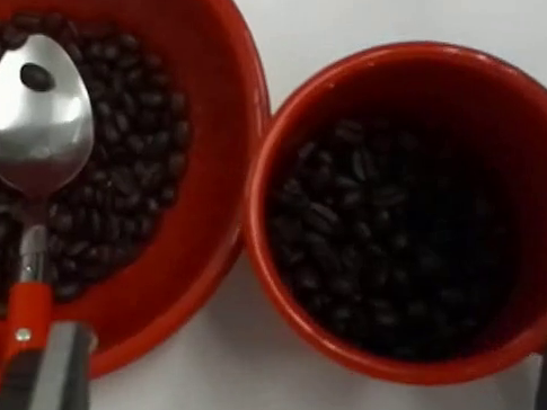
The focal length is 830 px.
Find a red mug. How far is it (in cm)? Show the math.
Location: (438, 82)
Opposite edges: (373, 49), (476, 378)
Apparent span = sqrt((476 - 373)**2 + (378 - 49)**2) = 345 px
Actual span ~ 9.0 cm
Depth = focal length * actual span / apparent span = 830 * 9.0 / 345 = 21.7 cm
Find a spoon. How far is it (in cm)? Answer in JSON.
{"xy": [36, 105], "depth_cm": 30.2}
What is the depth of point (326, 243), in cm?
25.5
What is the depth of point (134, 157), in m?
0.30
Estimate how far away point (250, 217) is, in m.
0.22
